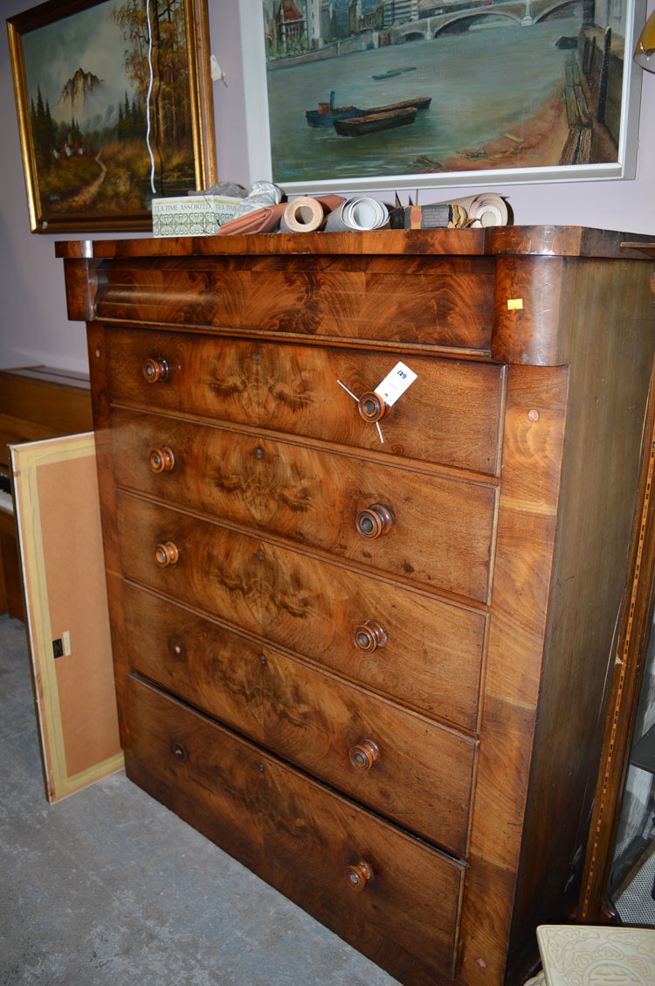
the rolled paper at [254, 221] depth value: 2.38 m
